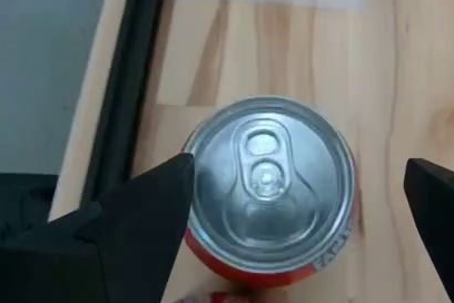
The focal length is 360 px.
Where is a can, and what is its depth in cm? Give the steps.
Position in the image: (272, 214)
Edge pixels: (270, 96), (272, 286)
Apparent size = √((272 − 270)² + (286 − 96)²) = 190 px
Physical size ≈ 6.1 cm
Distance from the camera = focal length × physical size ÷ apparent size = 360 × 6.1 ÷ 190 = 11.6 cm
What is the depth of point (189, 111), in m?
0.247
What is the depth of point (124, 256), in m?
0.065
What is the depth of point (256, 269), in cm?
10.6
